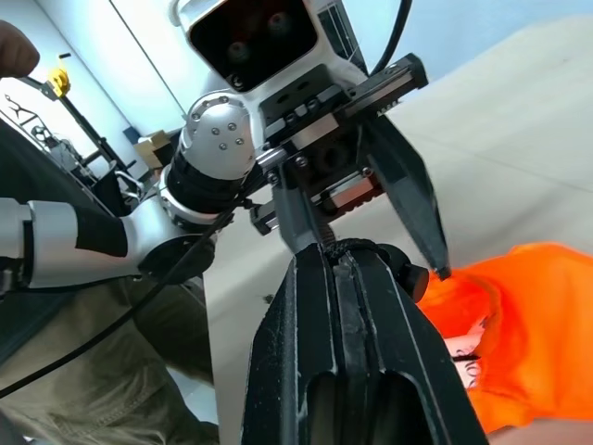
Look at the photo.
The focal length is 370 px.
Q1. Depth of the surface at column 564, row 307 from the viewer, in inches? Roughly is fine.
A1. 8 inches

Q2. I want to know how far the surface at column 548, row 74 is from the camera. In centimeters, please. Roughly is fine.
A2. 50 centimeters

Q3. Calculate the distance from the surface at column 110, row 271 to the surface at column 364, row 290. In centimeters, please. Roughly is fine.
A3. 30 centimeters

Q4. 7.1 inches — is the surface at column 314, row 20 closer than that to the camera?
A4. yes

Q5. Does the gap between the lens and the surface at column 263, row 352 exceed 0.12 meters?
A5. no

